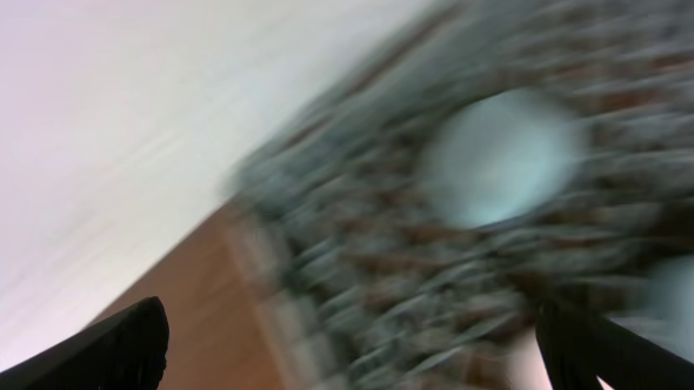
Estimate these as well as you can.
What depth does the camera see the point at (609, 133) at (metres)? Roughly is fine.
About 0.34 metres.
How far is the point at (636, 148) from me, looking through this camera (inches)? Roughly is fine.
About 13 inches.
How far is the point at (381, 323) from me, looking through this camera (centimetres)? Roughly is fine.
About 38 centimetres.
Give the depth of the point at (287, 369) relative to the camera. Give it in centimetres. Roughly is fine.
About 43 centimetres.
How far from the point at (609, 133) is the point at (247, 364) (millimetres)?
About 452 millimetres.
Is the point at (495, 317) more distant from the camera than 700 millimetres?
No.
